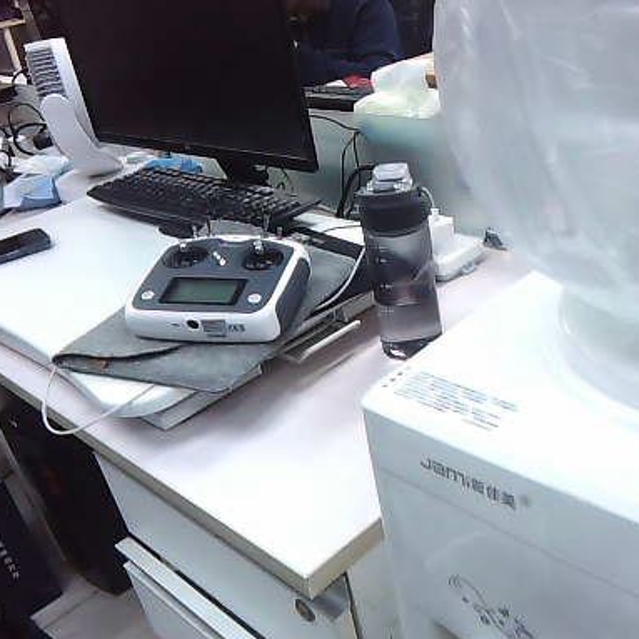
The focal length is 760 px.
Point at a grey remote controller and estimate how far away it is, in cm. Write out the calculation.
Location: (214, 289)
Edge pixels: (135, 288), (304, 288)
Size in pixels = 304 - 135 = 169 px
True size ≈ 17.6 cm
Distance from the camera = focal length × true size / size in pixels = 760 × 17.6 / 169 = 79.1 cm
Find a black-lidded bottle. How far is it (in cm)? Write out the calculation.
Location: (397, 269)
Edge pixels: (367, 264), (432, 256)
Size in pixels = √((432 - 367)² + (264 - 256)²) = 65 px
True size ≈ 6.8 cm
Distance from the camera = focal length × true size / size in pixels = 760 × 6.8 / 65 = 79.5 cm
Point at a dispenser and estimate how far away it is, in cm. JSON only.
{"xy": [611, 553], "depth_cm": 32.3}
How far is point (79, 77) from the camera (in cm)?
127.3
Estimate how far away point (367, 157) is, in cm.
116.1
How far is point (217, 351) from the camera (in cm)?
76.4
